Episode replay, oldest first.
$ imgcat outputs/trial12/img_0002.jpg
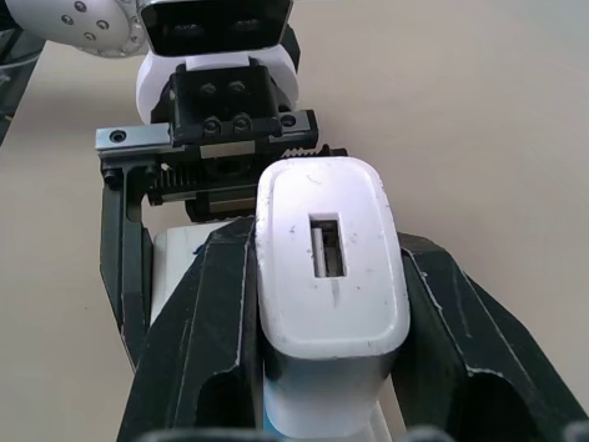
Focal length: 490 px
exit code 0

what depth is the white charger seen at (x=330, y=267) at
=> 7.9 cm
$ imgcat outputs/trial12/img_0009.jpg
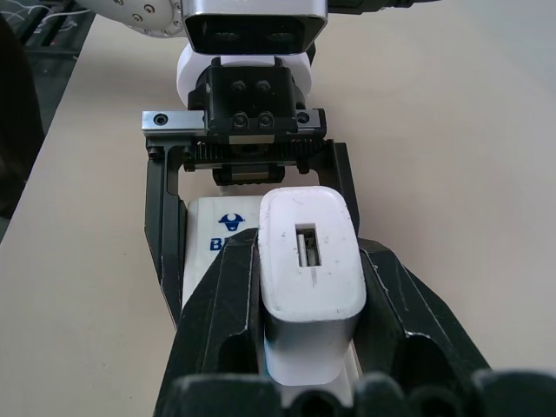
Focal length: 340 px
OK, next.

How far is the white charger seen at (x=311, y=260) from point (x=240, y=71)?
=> 8.9 cm
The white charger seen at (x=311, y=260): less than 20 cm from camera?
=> yep
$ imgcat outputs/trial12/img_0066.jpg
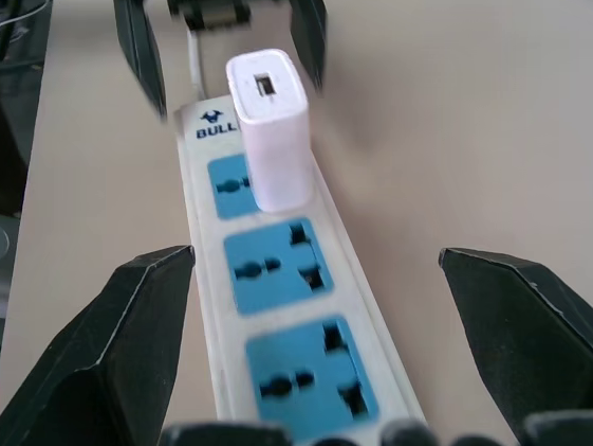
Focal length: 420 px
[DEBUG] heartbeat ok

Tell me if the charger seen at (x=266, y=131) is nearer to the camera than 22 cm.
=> yep
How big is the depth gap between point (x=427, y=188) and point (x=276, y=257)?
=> 6.7 cm
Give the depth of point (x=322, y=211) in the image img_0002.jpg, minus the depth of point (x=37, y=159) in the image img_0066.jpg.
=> -15.3 cm
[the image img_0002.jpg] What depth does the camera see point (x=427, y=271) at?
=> 7.6 cm
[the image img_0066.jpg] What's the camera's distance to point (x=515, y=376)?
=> 7.7 cm
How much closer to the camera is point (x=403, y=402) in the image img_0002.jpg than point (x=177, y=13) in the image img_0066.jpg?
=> 13.8 cm
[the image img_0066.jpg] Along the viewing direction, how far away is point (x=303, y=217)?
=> 15.8 cm
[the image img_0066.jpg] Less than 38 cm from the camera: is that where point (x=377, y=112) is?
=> yep
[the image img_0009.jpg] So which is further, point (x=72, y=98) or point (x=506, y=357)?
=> point (x=72, y=98)
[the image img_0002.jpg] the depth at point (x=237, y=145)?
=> 16.1 cm
